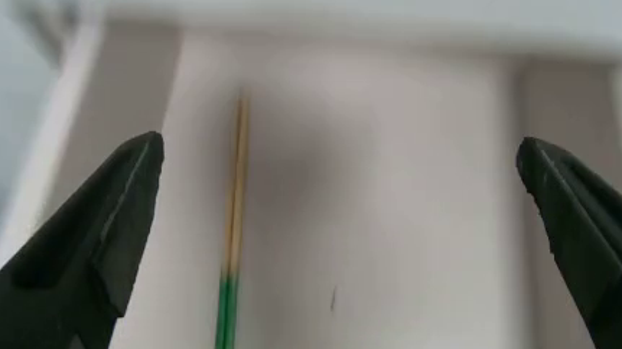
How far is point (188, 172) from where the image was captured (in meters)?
0.373

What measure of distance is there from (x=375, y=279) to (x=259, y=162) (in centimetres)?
12.6

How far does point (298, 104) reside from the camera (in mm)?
385

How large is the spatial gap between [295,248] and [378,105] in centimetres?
13.3

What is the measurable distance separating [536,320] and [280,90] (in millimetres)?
259

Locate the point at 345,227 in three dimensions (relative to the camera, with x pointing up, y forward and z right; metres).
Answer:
(-0.039, 0.352, 0.026)

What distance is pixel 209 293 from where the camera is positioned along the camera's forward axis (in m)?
0.338

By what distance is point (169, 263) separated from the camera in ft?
1.139

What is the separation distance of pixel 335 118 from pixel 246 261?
0.133 m

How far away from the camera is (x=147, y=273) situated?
345 mm

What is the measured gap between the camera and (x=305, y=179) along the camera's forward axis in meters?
0.367

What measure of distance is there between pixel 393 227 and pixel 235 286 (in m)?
0.122

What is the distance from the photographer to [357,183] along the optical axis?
1.194 ft

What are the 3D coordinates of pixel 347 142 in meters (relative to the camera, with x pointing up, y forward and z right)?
(0.026, 0.377, 0.029)

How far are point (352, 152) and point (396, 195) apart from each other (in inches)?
1.89

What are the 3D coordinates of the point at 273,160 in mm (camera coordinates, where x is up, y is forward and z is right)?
(11, 373, -30)

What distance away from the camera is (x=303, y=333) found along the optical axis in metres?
0.325

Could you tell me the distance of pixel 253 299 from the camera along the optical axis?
1.099 ft
